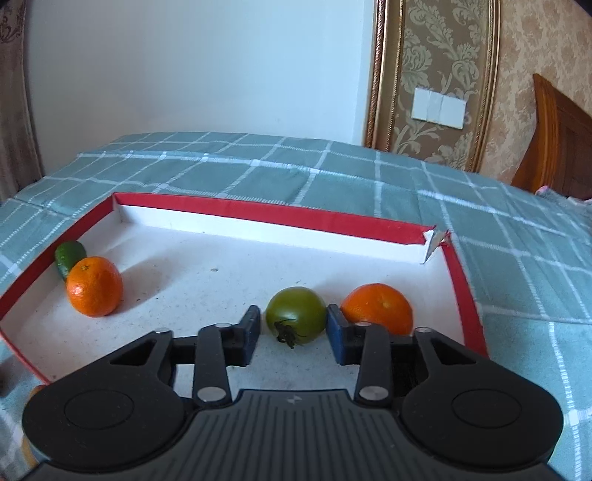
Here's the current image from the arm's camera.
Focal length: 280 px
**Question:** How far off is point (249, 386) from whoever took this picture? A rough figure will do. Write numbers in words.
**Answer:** one hundred thirty-six millimetres

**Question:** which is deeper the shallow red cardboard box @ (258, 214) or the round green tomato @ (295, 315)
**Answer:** the shallow red cardboard box

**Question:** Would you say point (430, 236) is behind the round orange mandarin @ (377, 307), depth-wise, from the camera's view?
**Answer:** yep

